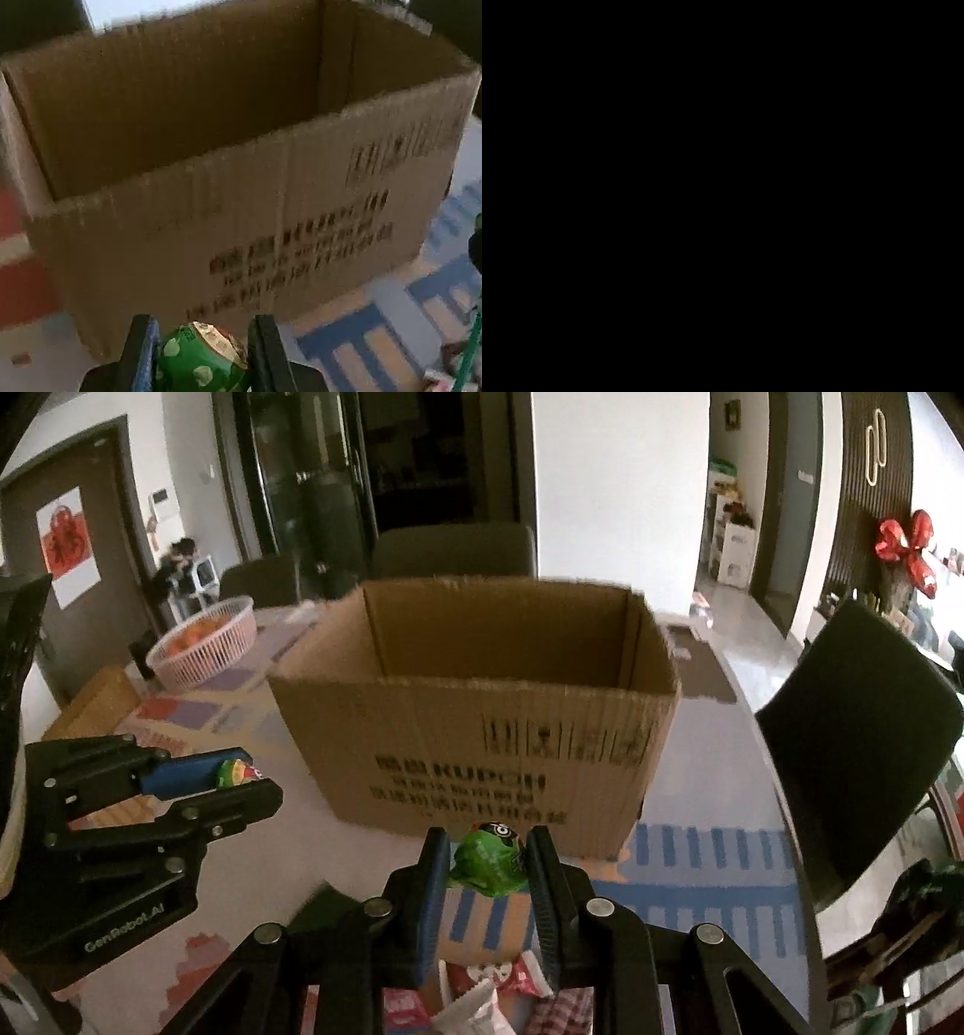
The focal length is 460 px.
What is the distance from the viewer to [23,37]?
0.632 m

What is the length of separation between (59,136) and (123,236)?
14.7 cm

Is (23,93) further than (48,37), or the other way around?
(48,37)

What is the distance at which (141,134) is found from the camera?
313mm

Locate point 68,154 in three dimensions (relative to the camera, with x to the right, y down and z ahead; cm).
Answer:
(-11.5, -2.9, 29.4)

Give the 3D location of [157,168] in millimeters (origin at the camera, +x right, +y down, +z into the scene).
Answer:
(-62, -21, 337)

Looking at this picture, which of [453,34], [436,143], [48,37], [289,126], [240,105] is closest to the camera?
[436,143]

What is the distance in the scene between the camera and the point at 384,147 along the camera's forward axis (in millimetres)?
207

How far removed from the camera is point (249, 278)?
22.8cm

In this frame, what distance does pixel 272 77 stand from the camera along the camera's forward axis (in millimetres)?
334

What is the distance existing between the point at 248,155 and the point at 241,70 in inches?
6.46

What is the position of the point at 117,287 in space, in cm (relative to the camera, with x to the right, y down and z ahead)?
(-5.1, 3.8, 18.7)

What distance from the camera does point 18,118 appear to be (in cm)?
24.6

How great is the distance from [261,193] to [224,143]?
0.171 meters

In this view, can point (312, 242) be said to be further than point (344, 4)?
No

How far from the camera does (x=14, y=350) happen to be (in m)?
0.270

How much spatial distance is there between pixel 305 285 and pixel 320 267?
1.6cm

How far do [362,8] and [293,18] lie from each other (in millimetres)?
51

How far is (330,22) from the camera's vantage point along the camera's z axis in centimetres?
31.7

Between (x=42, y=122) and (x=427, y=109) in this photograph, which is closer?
(x=427, y=109)

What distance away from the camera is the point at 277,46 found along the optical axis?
32.0 cm

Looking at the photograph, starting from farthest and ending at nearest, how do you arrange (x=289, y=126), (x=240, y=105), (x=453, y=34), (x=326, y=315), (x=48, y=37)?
(x=453, y=34) → (x=48, y=37) → (x=289, y=126) → (x=240, y=105) → (x=326, y=315)

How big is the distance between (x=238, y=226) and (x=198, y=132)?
0.154 m
